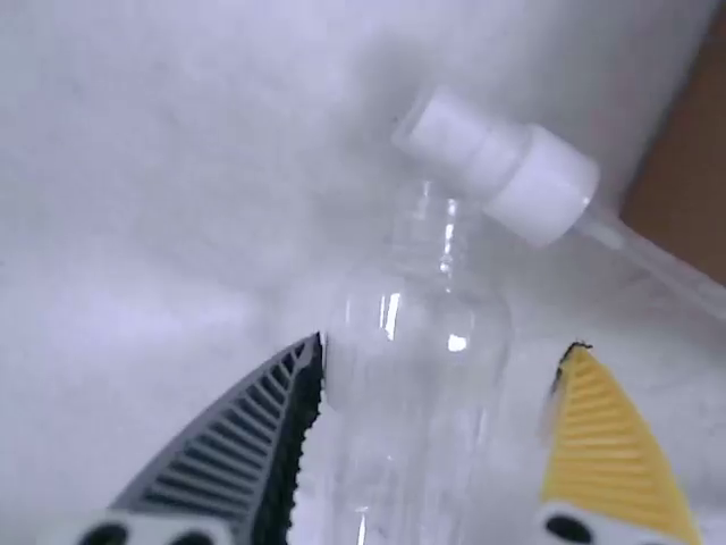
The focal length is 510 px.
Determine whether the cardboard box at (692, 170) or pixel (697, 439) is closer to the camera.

cardboard box at (692, 170)

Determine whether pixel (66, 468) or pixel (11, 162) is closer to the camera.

pixel (11, 162)

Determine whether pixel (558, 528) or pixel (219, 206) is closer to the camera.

pixel (558, 528)

